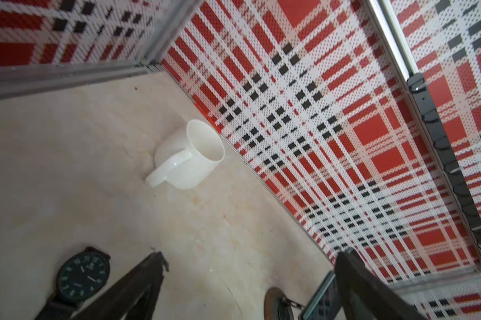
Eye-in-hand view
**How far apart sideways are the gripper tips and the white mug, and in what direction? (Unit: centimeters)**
8.4 cm left or so.

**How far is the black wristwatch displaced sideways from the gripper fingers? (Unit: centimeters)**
That's 15.6 cm left.

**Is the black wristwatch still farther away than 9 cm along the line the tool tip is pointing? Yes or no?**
no

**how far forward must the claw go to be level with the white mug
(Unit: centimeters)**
Something like 17.9 cm.

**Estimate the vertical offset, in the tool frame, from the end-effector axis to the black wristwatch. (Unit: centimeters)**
8.2 cm down relative to the gripper axis.

